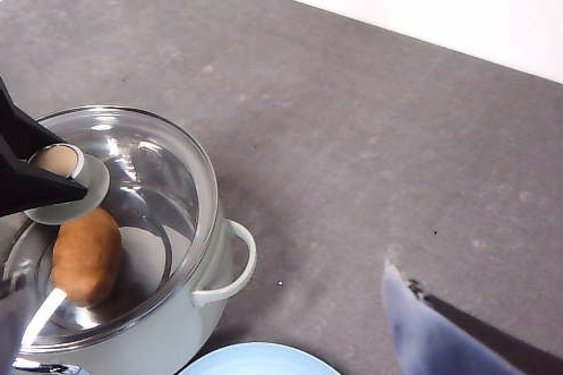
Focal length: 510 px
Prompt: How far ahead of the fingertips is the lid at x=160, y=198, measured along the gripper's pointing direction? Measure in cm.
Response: approx. 37 cm

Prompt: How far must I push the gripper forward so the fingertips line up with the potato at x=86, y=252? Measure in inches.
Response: approx. 11 in

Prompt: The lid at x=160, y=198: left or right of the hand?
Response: left

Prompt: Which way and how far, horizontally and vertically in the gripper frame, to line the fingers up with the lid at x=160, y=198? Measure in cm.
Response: 5 cm to the left; 13 cm down

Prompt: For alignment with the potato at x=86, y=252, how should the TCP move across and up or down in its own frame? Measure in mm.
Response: 104 mm to the left; 134 mm down

